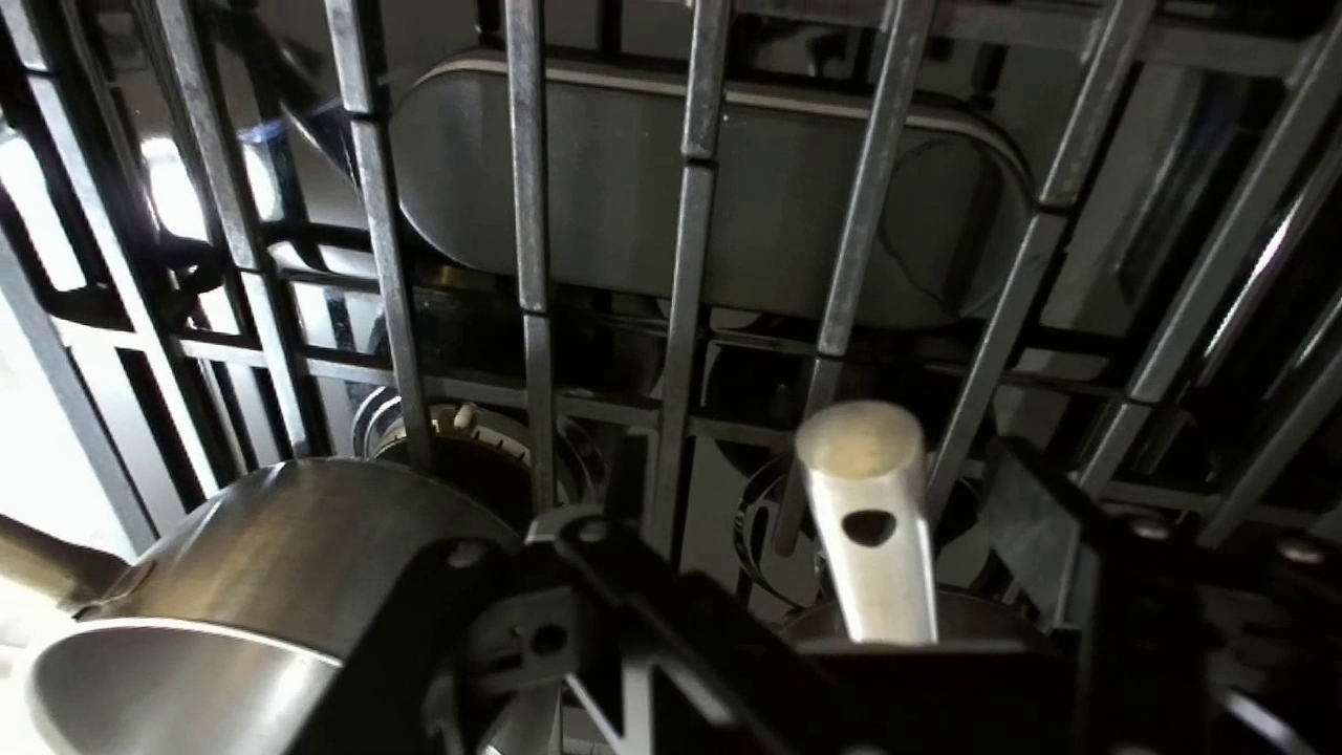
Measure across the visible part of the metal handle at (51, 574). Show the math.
Real size ≈ 1.8 cm
Edge pixels: (44, 596), (64, 541)
Size in the image = √((64 − 44)² + (596 − 541)²) = 59 px
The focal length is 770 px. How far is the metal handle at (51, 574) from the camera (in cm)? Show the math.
Depth = focal length × real size ÷ size in the image = 770 × 1.8 ÷ 59 = 23.5 cm
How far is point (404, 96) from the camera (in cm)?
26.8
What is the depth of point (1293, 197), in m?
0.25
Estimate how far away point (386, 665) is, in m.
0.09
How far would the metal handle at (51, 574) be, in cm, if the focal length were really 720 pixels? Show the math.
Depth = focal length × real size ÷ size in the image = 720 × 1.8 ÷ 59 = 22.0 cm
